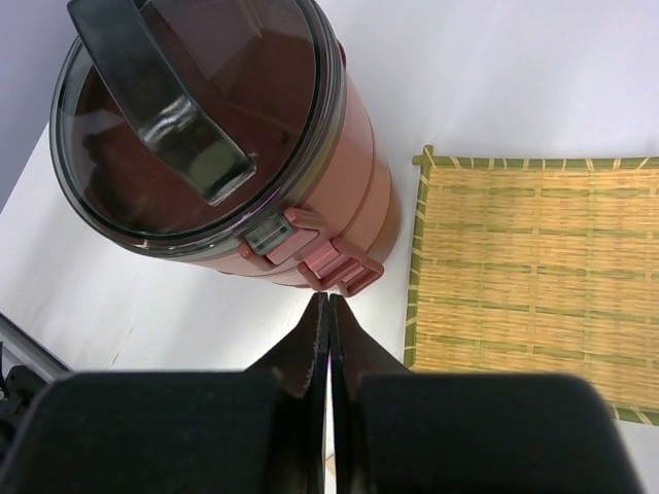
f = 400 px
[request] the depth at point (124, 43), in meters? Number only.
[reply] 0.143
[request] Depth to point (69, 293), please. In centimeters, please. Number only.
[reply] 49.5
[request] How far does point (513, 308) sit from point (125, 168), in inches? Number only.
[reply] 12.2
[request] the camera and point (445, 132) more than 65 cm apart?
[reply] No.
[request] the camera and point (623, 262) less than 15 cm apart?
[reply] No.
